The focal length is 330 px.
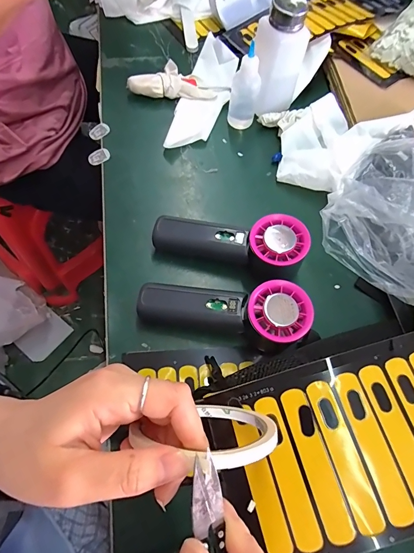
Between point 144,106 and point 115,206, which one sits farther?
point 144,106

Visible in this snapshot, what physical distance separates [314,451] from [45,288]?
0.931 metres

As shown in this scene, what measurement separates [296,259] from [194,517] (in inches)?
8.86

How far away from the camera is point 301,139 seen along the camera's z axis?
421mm

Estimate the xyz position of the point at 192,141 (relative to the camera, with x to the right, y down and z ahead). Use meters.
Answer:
(-0.019, -0.174, 0.430)

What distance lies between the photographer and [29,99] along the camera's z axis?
52.9cm

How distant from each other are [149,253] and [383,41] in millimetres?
445

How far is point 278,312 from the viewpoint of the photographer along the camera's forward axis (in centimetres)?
29.4

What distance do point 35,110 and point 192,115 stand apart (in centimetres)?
28.3

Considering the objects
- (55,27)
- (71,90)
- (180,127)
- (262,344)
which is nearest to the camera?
(262,344)

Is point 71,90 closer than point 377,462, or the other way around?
point 377,462

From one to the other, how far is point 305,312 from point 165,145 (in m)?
0.271

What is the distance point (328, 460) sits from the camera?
0.720 ft

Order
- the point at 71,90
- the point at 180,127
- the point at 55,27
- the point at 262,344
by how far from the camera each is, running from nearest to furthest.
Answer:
the point at 262,344, the point at 180,127, the point at 55,27, the point at 71,90

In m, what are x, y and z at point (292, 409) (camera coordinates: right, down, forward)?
(0.061, 0.094, 0.235)

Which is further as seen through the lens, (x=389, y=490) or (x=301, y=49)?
(x=301, y=49)

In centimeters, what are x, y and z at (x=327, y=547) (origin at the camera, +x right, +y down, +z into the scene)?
(7.4, 16.6, 20.4)

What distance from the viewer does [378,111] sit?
0.450 metres

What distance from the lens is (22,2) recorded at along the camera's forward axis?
399 mm

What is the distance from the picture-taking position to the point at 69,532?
31.3 centimetres

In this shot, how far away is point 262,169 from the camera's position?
0.428 meters

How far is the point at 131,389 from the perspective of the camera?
0.534 feet

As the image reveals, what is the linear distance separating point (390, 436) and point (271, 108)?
0.400 metres
